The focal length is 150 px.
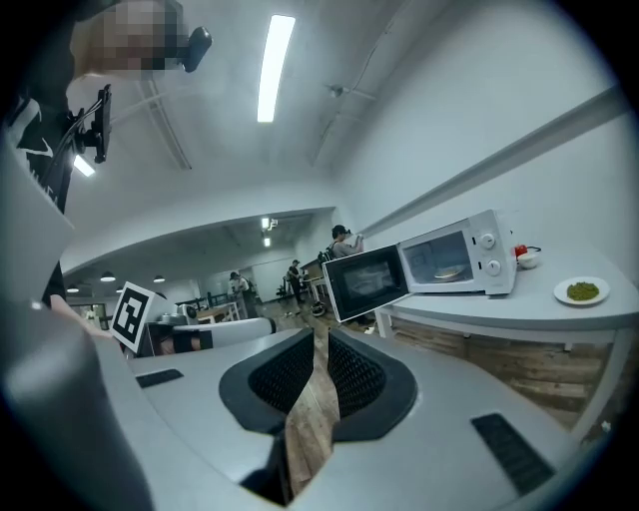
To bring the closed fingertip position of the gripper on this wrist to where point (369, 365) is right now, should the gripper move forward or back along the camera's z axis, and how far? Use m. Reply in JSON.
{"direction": "back", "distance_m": 0.043}

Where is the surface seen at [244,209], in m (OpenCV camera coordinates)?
(-1.281, -0.787, 2.289)

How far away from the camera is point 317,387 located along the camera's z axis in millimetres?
1062

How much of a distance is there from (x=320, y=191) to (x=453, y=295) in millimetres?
2843

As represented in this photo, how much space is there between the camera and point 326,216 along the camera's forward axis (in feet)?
11.021

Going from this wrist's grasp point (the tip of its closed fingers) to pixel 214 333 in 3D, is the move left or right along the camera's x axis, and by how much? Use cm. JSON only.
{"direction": "left", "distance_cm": 8.7}

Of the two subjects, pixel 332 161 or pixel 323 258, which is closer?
pixel 323 258

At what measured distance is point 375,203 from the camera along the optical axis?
7.060 feet

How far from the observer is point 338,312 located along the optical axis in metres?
0.560

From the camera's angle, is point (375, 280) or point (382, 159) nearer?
point (375, 280)

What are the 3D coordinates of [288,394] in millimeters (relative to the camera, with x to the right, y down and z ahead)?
(-20, 83, 71)

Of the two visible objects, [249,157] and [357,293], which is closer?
[357,293]

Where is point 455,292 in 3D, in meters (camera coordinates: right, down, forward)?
(0.500, 0.136, 0.446)

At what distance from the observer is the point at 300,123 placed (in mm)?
1950

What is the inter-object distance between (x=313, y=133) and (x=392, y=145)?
1438 millimetres

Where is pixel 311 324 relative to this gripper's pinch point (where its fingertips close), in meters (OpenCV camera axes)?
(-0.193, 1.267, 2.657)

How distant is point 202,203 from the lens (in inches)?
80.38

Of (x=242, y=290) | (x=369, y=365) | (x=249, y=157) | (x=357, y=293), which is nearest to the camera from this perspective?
(x=369, y=365)

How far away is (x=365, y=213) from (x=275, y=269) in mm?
3279

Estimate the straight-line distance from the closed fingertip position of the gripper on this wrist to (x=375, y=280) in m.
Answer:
0.570

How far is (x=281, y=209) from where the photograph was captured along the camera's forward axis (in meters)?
2.523

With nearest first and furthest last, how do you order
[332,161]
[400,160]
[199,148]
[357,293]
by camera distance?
[357,293] → [400,160] → [199,148] → [332,161]

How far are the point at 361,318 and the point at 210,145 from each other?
3.795m

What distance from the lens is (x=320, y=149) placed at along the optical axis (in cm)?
247.2

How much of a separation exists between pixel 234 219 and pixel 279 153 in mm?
1506

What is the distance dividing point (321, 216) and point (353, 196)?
3.853 ft

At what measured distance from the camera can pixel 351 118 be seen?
1.795 meters
